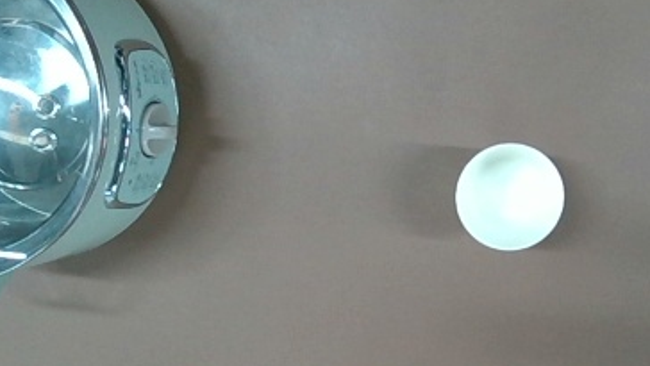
Suppose the cup moved straight down the image without any sideways drift. Would it end up in the left half of the frame?
A: yes
B: no
B
Suppose the image were accidentally flipped left-to-right. On which side of centre would the cup then be, right or left?
A: right
B: left
B
